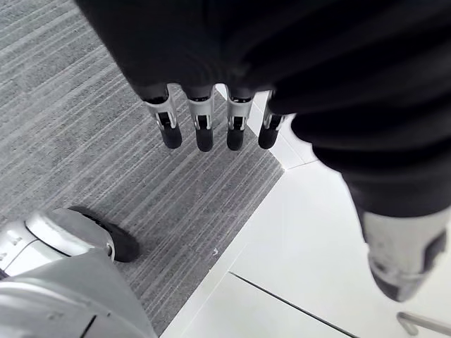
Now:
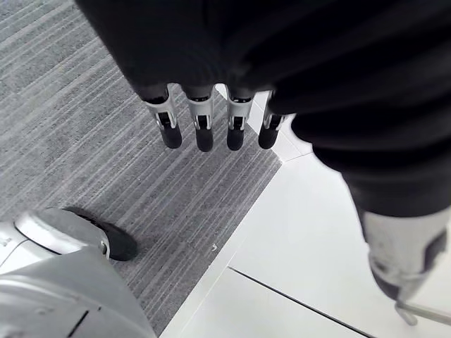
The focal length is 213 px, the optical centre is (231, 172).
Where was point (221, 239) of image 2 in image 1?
[222, 243]
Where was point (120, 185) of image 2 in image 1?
[126, 187]
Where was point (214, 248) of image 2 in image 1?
[215, 252]
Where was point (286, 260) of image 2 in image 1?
[288, 267]
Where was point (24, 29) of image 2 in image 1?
[37, 31]
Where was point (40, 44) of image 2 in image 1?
[52, 45]
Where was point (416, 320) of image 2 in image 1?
[417, 330]
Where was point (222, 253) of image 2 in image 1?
[223, 258]
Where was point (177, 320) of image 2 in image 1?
[177, 324]
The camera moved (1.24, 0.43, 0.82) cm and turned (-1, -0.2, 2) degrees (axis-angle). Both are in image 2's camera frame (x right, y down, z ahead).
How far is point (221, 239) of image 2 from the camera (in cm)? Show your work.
In image 1: (222, 243)
Lens distortion: small
Without the rotation = (222, 243) rotated by (1, 0.2, -2) degrees = (225, 239)
Disparity in x = 225 - 221 = 4 px, too small to triangulate
Depth by eye ≈ 62.3 cm
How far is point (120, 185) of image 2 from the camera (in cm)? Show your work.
In image 1: (126, 187)
Lens distortion: small
Without the rotation = (126, 187) rotated by (1, 0.2, -2) degrees = (128, 187)
Disparity in x = 128 - 120 = 8 px, too small to triangulate
Depth by eye ≈ 54.4 cm
